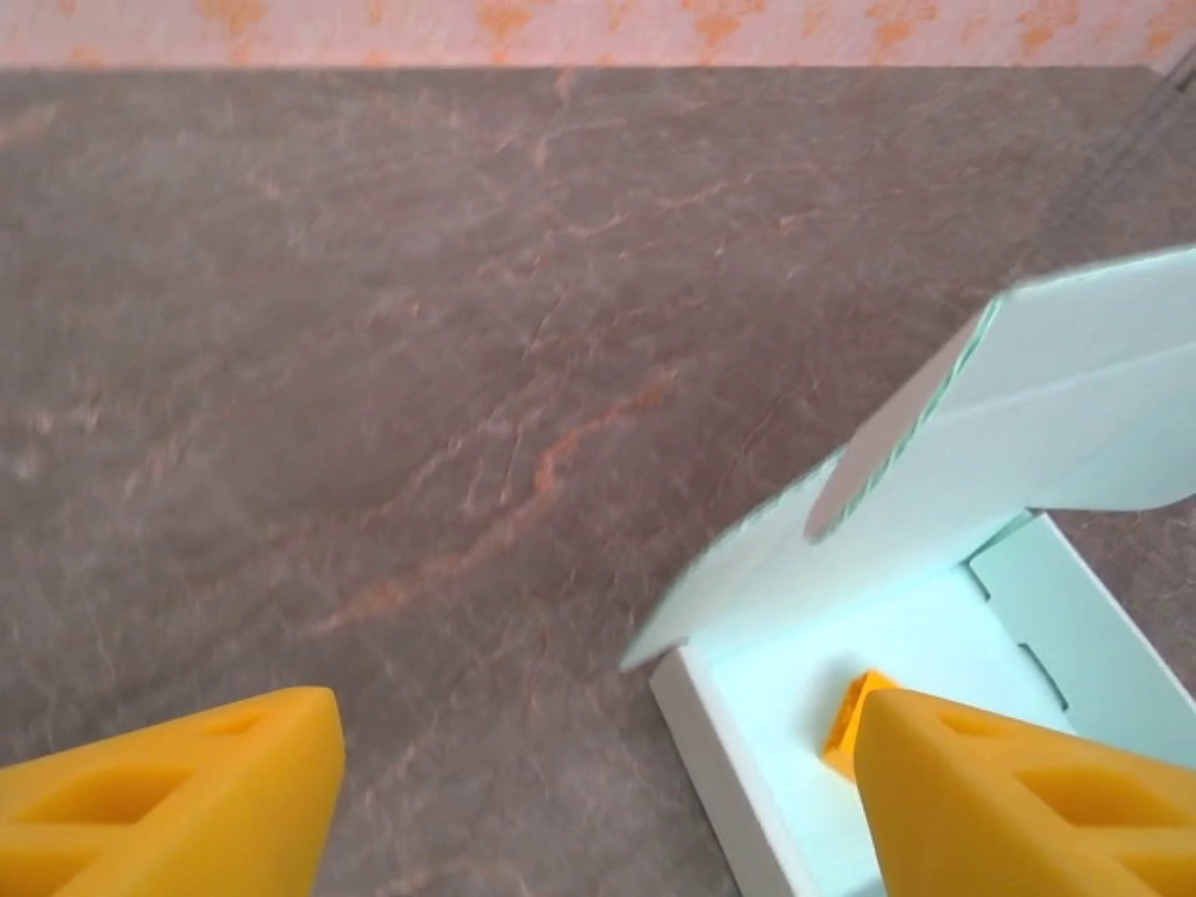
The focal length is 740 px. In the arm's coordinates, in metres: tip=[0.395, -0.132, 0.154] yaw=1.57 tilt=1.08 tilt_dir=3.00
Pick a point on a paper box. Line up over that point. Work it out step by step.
Paper box: at (911, 559)
Where the gripper would land: (486, 857)
Gap right in the image ≈ 0.135 m
Gap up in the image ≈ 0.089 m
Image right, in the arm's axes = (cos(yaw), sin(yaw)) = (cos(1.57), sin(1.57)) = (0.001, 1.000)
Image up, in the arm's axes = (-sin(yaw), cos(yaw)) = (-1.000, 0.001)
Move = gap right × image right + gap up × image up = 0.135 × (0.001, 1.000) + 0.089 × (-1.000, 0.001) = (-0.089, 0.135) m
Target = tip + move = (0.395, -0.132) + (-0.089, 0.135) = (0.306, 0.003) m
Length of the move = √((-0.089)² + 0.135²) = 0.162 m
Lined up before the move (within 0.02 m)? 0.162 ≥ 0.02, so no
